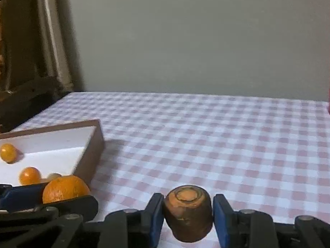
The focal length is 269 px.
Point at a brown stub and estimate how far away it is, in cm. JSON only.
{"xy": [188, 218], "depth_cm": 13.1}
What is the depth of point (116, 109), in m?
0.566
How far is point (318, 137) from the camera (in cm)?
36.9
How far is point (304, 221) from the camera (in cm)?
8.6
